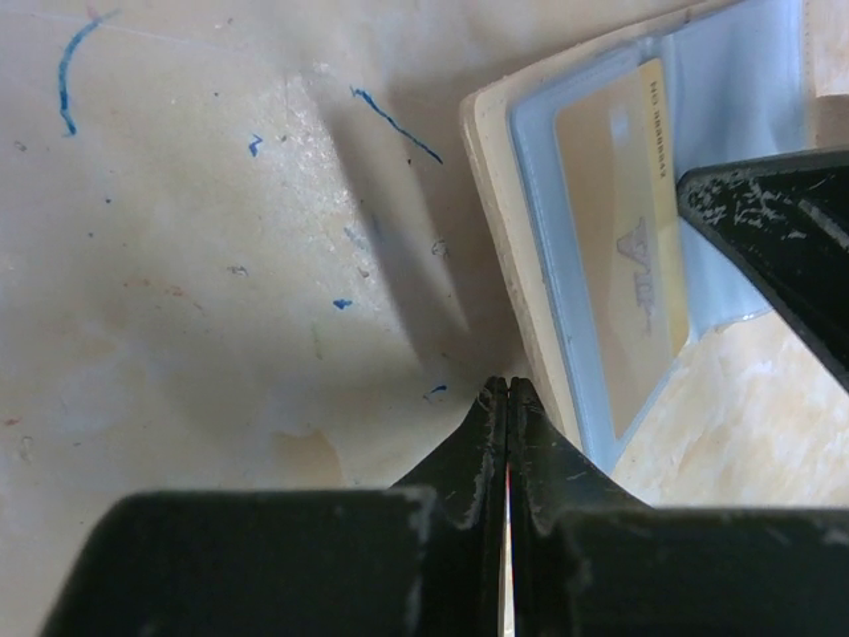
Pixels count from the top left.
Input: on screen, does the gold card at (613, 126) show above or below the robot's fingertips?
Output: Above
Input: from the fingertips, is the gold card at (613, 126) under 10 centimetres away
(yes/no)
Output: Yes
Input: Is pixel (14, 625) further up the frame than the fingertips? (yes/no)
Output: No
